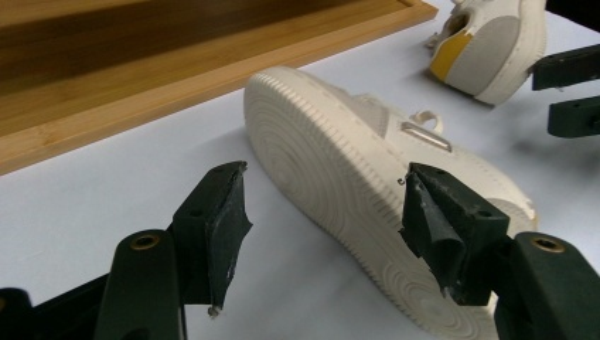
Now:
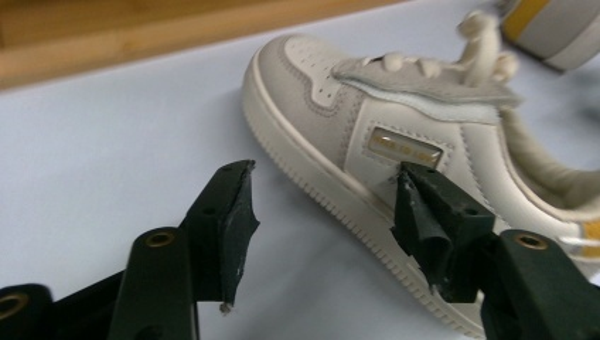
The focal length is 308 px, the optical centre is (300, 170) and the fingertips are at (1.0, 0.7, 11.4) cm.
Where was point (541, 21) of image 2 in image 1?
[460, 66]
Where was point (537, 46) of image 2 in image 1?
[463, 85]
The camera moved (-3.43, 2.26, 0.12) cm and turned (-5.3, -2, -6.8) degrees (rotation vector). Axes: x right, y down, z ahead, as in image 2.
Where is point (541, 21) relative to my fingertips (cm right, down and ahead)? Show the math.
In image 1: (460, 66)
Lens distortion: small
Without the rotation = (460, 66) rotated by (5.3, 2, 6.8) degrees = (493, 53)
Disparity in x = 493 - 541 = -48 px
Pixels from centre = 493 - 300 = 193 px
Depth = (focal length · move right - pixels from centre · move ahead) / disparity = (308 · (-3.43) - 193 · 0.12) / (-48) = (-1056.44 - 23.16) / (-48) = -1079.6 / (-48) = 22.5 cm
Right of the camera ≈ 17.8 cm
Down from the camera ≈ -10.9 cm
Offset = (right, down, depth) - fingertips = (17.8, -10.9, 22.5) - (1.0, 0.7, 11.4) = (16.8, -11.6, 11.1) cm
Is that point where the fingertips would close? no
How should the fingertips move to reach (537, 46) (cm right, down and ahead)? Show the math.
In image 1: (463, 85)
Lens distortion: small
Without the rotation = (463, 85) rotated by (5.3, 2, 6.8) degrees = (493, 73)
Disparity in x = 493 - 537 = -44 px
Pixels from centre = 493 - 300 = 193 px
Depth = (focal length · move right - pixels from centre · move ahead) / disparity = (308 · (-3.43) - 193 · 0.12) / (-44) = (-1056.44 - 23.16) / (-44) = -1079.6 / (-44) = 24.5 cm
Right of the camera ≈ 19.0 cm
Down from the camera ≈ -10.0 cm
Offset = (right, down, depth) - fingertips = (19.0, -10.0, 24.5) - (1.0, 0.7, 11.4) = (18.0, -10.7, 13.1) cm
Is that point where the fingertips would close? no
